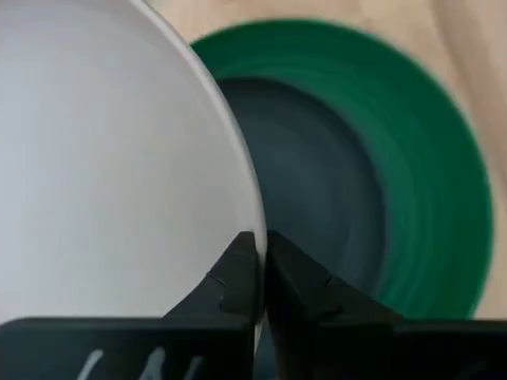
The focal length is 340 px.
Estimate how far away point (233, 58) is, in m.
0.24
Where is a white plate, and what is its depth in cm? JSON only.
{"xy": [72, 191], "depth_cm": 13.7}
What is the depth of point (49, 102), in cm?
12.8
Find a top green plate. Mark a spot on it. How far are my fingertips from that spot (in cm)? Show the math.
Where the fingertips would meet: pixel (258, 253), depth ≈ 11.0 cm
Top green plate: pixel (314, 56), depth ≈ 22.7 cm
Ahead = object depth − fingertip depth = 22.7 − 11.0 = 11.7 cm
Right of the fingertips ≈ 4.8 cm
Down from the fingertips ≈ -11.0 cm
Total distance = √(ahead² + right² + down²) = √(11.7² + 4.8² + (-11.0)²) = 16.8 cm
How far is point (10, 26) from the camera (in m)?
0.12
